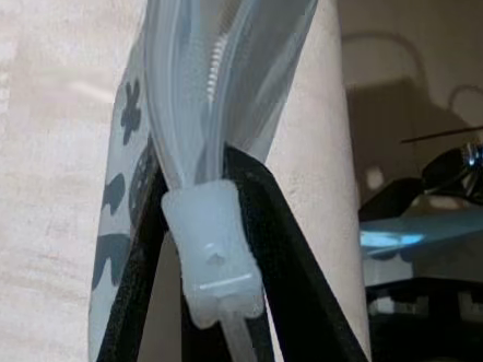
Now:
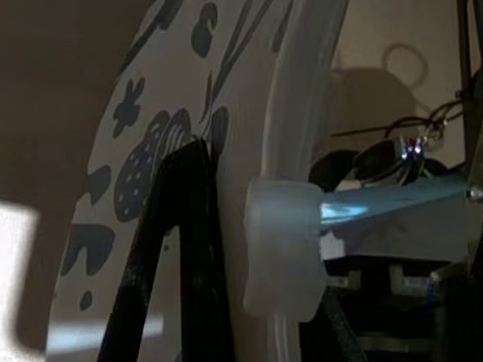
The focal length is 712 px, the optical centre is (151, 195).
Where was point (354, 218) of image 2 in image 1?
[419, 242]
